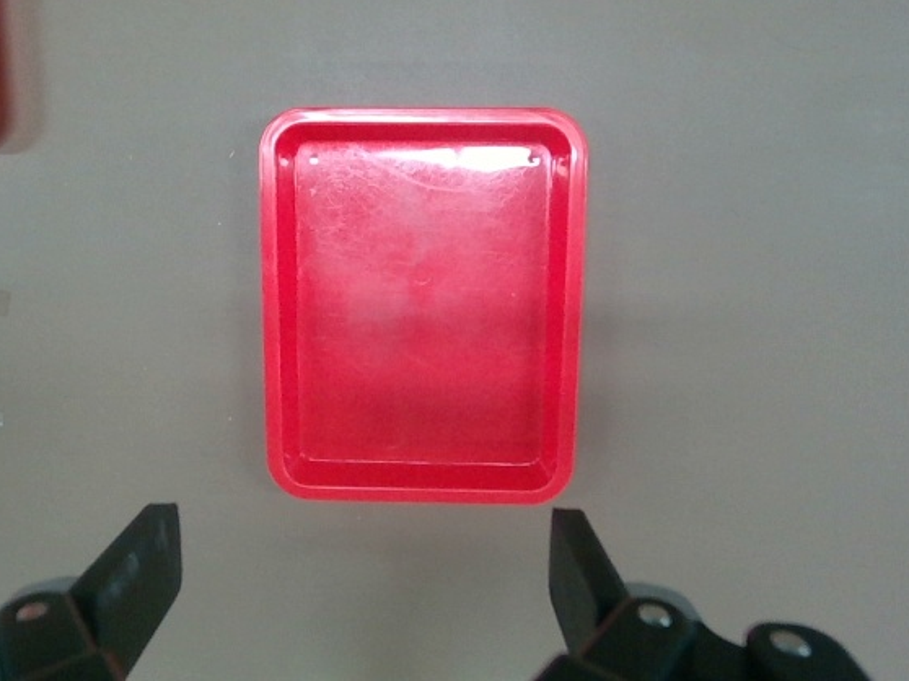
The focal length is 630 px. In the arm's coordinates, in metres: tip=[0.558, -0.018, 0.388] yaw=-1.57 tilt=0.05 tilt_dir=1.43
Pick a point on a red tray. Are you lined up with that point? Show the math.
Red tray: pixel (425, 325)
Going straight down, the gripper lands at: (417, 311)
Error right in the picture: about 0.008 m
Error up in the picture: about -0.012 m
Picture right, in the arm's axes = (cos(yaw), sin(yaw)) = (cos(-1.57), sin(-1.57)) = (0.001, -1.000)
Picture up, in the arm's axes = (-sin(yaw), cos(yaw)) = (1.000, 0.001)
Move = error right * picture right + error up * picture up = 0.008 * (0.001, -1.000) + (-0.012) * (1.000, 0.001) = (-0.012, -0.008) m
Goal = tip + move = (0.558, -0.018) + (-0.012, -0.008) = (0.546, -0.026) m
Distance to move = sqrt((-0.012)^2 + (-0.008)^2) = 0.014 m
Lined up (within 0.02 m)? 0.014 < 0.02, so yes
